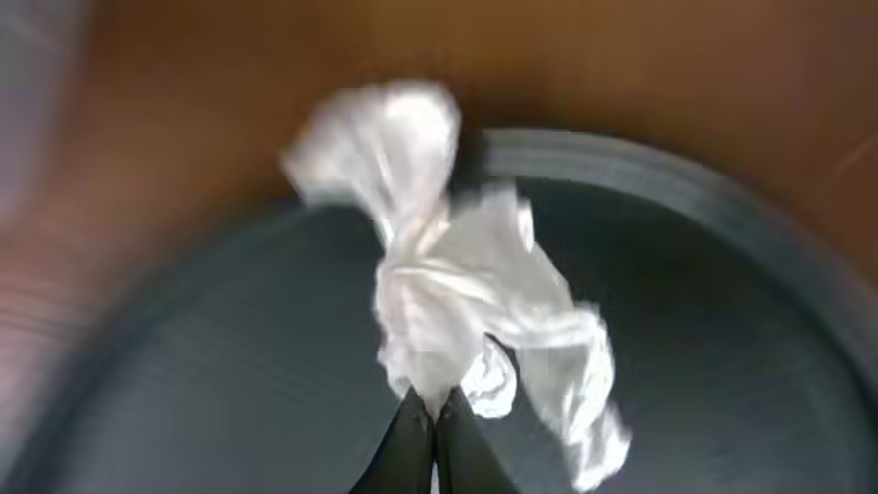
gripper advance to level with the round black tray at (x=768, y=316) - 5.9 cm
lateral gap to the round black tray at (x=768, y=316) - 11.7 cm to the right
